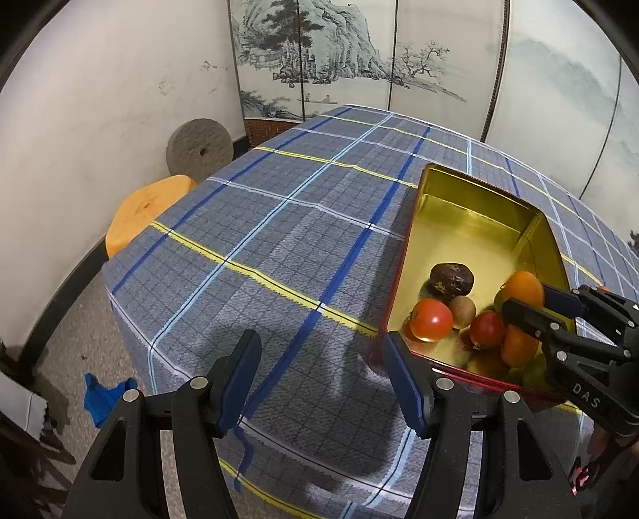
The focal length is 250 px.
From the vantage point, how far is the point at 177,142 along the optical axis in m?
1.09

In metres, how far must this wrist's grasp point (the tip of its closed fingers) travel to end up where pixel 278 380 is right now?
0.06

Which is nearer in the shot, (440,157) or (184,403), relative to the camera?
(184,403)

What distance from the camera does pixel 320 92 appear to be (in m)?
1.06

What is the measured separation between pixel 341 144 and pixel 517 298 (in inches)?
14.20

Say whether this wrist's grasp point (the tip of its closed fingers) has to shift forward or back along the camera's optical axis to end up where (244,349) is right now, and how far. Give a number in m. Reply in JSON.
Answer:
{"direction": "back", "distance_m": 0.037}

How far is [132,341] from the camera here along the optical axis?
0.559 ft

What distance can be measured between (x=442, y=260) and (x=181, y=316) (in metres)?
0.25

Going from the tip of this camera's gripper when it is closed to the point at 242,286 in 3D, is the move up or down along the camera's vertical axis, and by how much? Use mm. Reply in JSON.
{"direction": "up", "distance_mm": 21}

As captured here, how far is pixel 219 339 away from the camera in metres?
0.17

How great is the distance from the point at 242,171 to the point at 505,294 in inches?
14.04

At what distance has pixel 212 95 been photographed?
115.8 cm

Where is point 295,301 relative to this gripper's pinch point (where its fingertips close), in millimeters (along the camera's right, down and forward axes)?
(-20, -9, 68)

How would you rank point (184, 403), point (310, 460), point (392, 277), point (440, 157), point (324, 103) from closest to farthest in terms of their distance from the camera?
1. point (184, 403)
2. point (310, 460)
3. point (392, 277)
4. point (440, 157)
5. point (324, 103)

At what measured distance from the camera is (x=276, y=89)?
3.752 feet

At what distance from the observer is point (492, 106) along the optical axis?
55.8 cm

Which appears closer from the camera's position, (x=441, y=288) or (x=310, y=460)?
(x=310, y=460)

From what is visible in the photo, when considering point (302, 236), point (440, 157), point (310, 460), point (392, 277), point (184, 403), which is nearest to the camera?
point (184, 403)

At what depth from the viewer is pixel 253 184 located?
30.8cm

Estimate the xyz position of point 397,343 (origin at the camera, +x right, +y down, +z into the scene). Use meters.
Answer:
(0.034, 0.032, 0.100)

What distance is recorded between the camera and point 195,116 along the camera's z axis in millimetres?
1149

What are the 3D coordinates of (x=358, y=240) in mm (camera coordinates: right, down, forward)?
(38, -29, 239)

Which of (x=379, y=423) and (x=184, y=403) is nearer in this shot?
(x=184, y=403)

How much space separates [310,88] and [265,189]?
3.808 ft

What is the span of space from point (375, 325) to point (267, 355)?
0.09 m

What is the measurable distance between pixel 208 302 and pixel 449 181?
29.5 centimetres

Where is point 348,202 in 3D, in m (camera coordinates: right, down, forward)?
(0.033, -0.079, 0.277)
